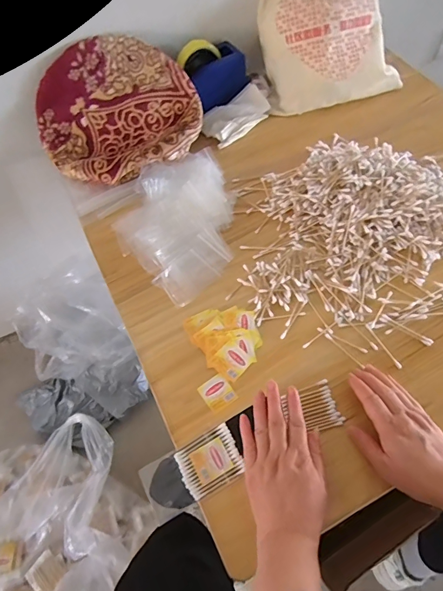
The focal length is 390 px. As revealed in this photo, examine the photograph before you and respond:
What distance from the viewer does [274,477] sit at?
1.368ft

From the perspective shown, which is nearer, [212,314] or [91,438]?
[212,314]

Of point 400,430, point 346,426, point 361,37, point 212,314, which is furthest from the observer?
point 361,37

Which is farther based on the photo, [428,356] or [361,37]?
[361,37]

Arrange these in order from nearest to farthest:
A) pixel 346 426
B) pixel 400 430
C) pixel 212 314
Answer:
pixel 400 430 → pixel 346 426 → pixel 212 314

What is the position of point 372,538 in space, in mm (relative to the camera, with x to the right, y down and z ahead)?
(222, 357, 575)

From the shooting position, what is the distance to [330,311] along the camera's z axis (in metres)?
0.57

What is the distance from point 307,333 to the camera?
558mm

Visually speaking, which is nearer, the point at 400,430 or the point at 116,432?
the point at 400,430

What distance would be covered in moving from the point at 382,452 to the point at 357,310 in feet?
0.66

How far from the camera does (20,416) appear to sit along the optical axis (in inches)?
42.34

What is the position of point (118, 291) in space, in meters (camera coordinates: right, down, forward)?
(-0.162, -0.006, 0.614)

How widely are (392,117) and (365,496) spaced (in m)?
0.68

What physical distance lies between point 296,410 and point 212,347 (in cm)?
14.8

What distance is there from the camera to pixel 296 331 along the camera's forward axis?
1.841 feet

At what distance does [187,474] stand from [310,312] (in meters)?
0.28

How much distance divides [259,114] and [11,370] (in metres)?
0.97

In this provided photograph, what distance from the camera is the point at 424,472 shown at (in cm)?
41.6

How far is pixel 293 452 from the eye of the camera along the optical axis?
0.43 meters

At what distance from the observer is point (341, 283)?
1.903ft

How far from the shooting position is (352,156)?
2.067ft

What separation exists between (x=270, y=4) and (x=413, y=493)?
0.80m

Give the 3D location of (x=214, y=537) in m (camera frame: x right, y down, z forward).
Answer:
(-0.008, 0.272, 0.441)
